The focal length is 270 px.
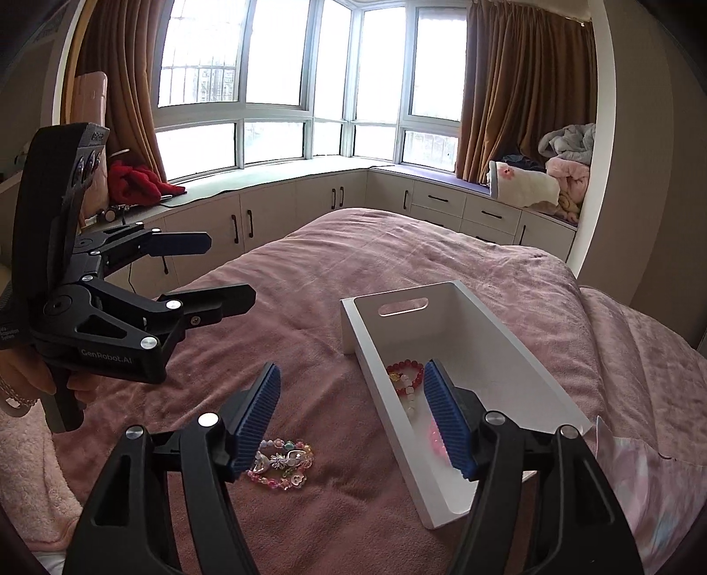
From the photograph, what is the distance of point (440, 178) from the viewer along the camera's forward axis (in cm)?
168.9

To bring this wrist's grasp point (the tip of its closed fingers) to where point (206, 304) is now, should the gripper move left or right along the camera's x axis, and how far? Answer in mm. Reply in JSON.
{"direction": "left", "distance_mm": 74}

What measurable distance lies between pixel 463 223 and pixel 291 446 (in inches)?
64.02

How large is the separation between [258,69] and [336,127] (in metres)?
1.044

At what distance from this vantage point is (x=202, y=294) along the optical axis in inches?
4.75

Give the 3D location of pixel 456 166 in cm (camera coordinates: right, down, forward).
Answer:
(81.8, -100.3, 186.8)

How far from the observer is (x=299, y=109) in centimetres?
176.8

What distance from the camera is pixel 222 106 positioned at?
1.227 m

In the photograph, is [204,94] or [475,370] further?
[204,94]

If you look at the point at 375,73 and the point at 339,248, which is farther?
the point at 375,73

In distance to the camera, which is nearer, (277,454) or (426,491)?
(426,491)

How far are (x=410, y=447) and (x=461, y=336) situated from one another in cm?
23.4

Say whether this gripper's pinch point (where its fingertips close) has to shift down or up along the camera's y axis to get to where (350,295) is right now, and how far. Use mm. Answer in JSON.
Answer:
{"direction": "up", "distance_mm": 34}

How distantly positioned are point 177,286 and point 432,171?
1.990m

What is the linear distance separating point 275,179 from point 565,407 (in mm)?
1310

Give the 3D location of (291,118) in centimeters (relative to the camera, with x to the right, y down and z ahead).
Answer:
(-46.9, -133.4, 172.0)

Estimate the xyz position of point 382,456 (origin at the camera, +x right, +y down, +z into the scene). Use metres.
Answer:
(0.033, 0.184, 0.268)

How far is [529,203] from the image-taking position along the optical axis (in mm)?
1254

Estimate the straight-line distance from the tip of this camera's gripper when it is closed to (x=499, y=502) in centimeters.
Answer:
9.3

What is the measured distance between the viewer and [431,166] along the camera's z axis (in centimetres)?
209.9

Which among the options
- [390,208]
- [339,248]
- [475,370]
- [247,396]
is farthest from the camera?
[390,208]

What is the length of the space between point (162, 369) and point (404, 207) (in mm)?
1817

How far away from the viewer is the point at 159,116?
93.6cm

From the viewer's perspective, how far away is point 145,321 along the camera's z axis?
0.093m

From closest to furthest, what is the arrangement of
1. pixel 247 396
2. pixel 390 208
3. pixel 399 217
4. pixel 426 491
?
pixel 247 396 < pixel 426 491 < pixel 399 217 < pixel 390 208

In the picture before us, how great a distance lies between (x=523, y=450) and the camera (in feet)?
0.199

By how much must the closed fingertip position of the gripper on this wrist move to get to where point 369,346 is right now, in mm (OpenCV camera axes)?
(16, 19, 155)
